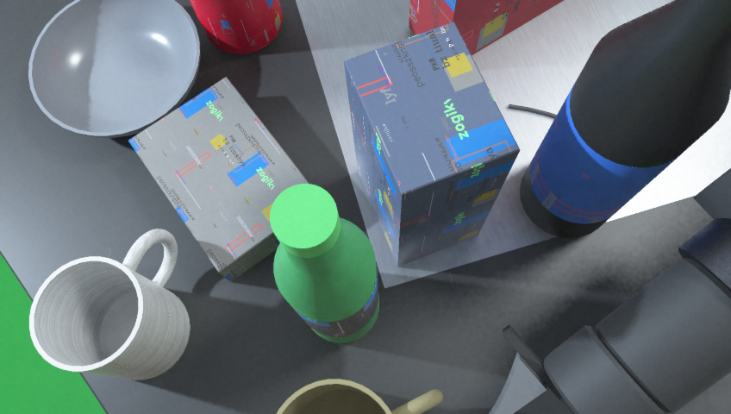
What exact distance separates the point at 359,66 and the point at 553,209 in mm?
194

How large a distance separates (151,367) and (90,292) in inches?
2.82

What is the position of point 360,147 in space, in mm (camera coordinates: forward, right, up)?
(438, -3, 43)

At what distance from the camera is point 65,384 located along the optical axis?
4.582 feet

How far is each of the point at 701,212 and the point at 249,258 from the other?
0.369m

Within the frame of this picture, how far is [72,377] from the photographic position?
140.1cm

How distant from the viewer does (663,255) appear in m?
0.492

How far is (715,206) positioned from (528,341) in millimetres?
186

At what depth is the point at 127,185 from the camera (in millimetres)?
529

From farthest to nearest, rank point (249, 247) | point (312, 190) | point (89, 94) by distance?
point (89, 94) > point (249, 247) > point (312, 190)

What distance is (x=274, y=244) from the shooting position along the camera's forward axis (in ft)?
1.617

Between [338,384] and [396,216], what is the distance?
112mm

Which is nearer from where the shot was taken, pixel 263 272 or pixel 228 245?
pixel 228 245

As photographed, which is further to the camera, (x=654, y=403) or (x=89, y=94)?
(x=89, y=94)

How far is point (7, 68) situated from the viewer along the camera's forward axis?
57.1 centimetres

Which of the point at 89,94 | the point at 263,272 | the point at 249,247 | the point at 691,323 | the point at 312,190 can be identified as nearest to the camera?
the point at 312,190

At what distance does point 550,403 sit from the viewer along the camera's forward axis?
18.08 inches

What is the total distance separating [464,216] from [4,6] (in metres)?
0.493

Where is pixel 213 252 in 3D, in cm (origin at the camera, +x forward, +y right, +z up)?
(46.7, -11.6, -3.4)

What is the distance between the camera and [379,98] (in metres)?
0.352

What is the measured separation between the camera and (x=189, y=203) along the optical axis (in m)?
0.481

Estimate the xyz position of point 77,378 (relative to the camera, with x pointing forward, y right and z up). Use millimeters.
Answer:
(1400, -658, -391)

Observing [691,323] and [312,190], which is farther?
[691,323]
